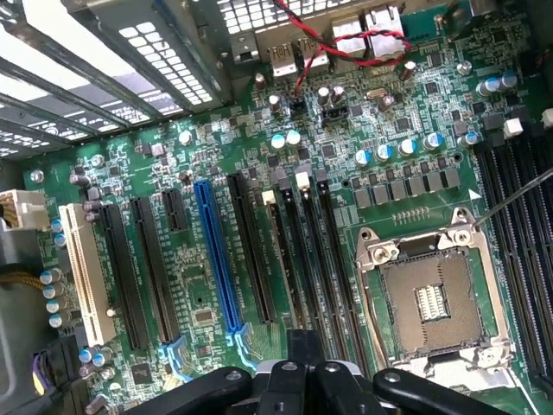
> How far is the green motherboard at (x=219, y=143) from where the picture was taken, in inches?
roughly 8.3 inches
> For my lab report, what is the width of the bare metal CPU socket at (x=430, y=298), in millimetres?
roughly 48 millimetres
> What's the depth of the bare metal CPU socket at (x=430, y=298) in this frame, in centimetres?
roughly 19.9 centimetres
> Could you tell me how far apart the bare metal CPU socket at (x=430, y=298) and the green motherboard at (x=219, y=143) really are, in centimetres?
roughly 15.7 centimetres
